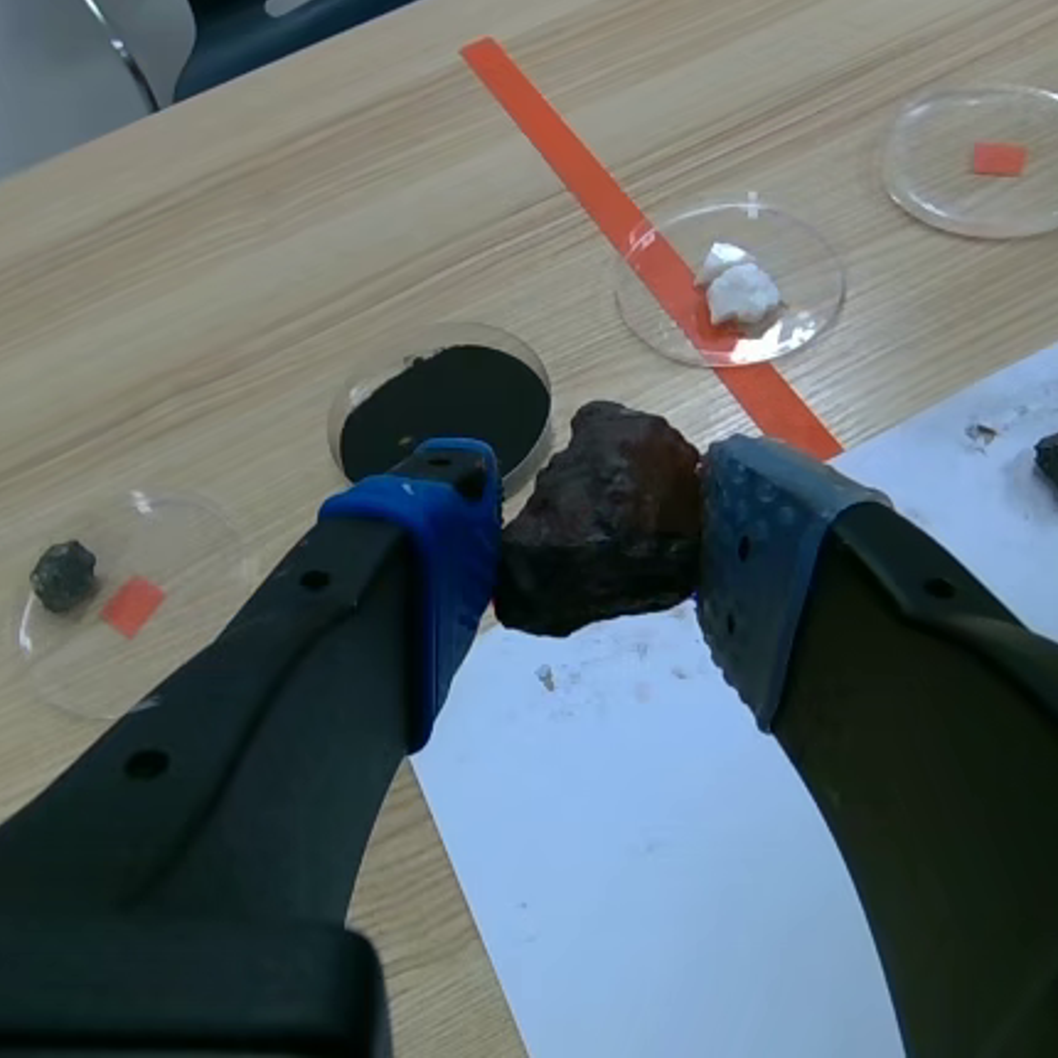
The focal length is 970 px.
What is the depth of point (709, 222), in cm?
41.9
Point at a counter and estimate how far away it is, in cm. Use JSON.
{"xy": [8, 345], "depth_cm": 45.8}
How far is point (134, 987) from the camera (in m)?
0.05
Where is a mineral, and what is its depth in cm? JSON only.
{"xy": [596, 522], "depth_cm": 13.6}
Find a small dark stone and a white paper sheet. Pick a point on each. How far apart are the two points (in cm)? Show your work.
Small dark stone: at (65, 576), depth ≈ 35.5 cm
White paper sheet: at (697, 788), depth ≈ 29.0 cm
Difference in the image plane ≈ 22.7 cm
Depth difference = 35.5 - 29.0 = 6.5 cm
Distance = sqrt(difference in the image plane^2 + depth difference^2) = sqrt(22.7^2 + 6.5^2) = 23.6 cm
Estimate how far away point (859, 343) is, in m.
0.37
